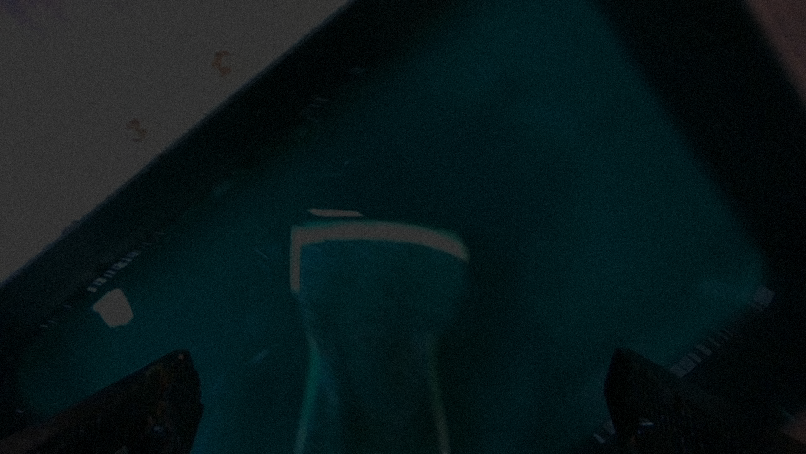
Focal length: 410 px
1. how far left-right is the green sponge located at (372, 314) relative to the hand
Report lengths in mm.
11 millimeters left
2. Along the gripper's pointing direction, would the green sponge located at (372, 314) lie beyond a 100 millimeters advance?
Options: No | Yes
No
